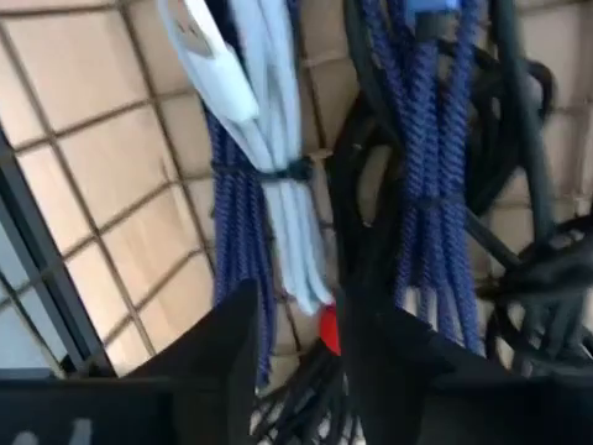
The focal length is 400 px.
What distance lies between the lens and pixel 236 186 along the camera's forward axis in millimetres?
138

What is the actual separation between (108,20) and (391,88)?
0.088 m

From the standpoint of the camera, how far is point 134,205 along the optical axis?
0.147m

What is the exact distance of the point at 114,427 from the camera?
35 mm

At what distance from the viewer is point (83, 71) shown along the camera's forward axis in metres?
0.125

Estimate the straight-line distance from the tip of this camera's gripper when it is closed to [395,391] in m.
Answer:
0.041

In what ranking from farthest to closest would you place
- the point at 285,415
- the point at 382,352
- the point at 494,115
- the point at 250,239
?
the point at 285,415
the point at 250,239
the point at 494,115
the point at 382,352

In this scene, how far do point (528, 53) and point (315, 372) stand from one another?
138mm

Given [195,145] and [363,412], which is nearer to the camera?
[363,412]

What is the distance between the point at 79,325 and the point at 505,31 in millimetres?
194

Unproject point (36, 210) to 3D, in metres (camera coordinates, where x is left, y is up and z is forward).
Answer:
(0.102, 0.005, 0.149)

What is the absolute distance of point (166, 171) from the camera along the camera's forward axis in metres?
0.141

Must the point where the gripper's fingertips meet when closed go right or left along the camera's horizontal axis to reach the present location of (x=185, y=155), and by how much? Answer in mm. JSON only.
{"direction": "left", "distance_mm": 40}

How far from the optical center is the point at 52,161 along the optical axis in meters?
0.139

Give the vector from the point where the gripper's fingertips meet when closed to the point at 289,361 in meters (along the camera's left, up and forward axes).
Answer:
(0.005, -0.043, 0.070)

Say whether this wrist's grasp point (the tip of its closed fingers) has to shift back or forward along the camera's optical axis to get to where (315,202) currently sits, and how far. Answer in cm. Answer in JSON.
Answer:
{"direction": "forward", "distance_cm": 3.8}

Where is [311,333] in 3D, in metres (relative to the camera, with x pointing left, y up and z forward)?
(-0.006, -0.047, 0.172)

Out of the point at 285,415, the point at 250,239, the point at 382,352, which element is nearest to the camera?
the point at 382,352

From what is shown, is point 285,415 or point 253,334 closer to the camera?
point 253,334

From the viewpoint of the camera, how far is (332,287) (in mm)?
156

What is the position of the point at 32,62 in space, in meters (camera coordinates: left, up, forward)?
(0.086, 0.052, 0.124)

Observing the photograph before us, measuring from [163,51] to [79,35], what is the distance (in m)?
0.027

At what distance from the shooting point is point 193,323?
17.5 cm

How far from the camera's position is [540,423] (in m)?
0.043

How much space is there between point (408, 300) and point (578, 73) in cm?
8.3
